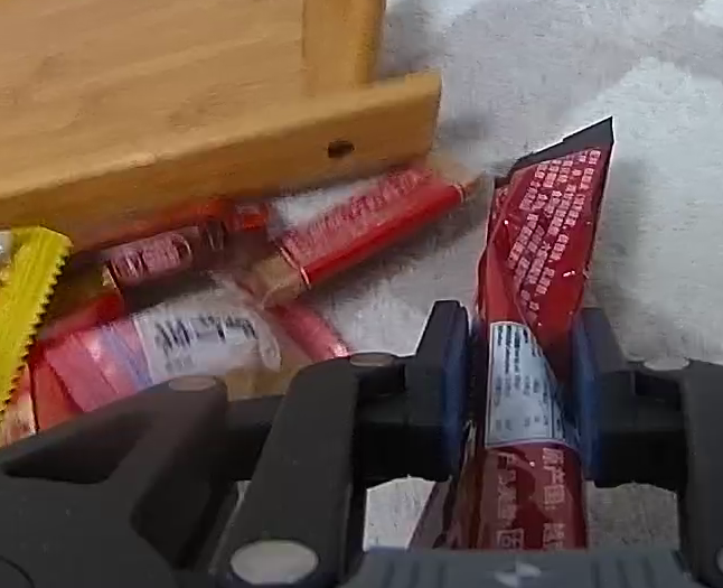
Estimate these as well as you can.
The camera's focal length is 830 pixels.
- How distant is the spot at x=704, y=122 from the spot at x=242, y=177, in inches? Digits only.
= 5.5
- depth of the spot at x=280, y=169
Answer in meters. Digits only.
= 0.238
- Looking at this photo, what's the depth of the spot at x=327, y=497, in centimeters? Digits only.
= 7.4
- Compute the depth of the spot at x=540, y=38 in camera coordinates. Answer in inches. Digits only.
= 11.0
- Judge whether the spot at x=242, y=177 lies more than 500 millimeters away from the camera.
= Nope
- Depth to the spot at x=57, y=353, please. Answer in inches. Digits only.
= 7.4
